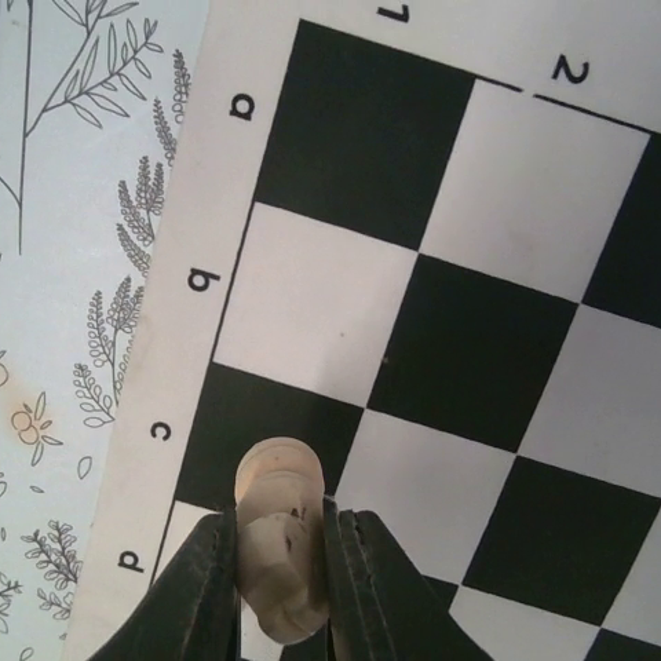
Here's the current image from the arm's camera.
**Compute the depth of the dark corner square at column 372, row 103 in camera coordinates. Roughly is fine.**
roughly 12 cm

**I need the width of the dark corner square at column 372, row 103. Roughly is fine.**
roughly 4 cm

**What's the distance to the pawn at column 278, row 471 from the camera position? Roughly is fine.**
roughly 10 cm

